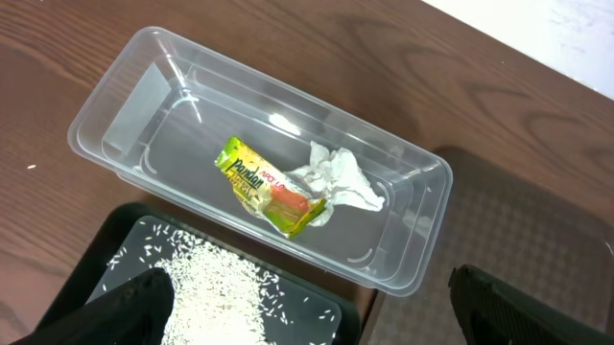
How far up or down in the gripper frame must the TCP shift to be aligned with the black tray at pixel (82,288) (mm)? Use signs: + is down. +165
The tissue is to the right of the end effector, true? yes
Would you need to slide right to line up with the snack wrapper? no
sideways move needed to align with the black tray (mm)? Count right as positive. -224
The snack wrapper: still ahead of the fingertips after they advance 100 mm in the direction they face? yes
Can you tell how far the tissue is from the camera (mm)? 339
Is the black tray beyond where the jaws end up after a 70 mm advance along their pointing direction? yes
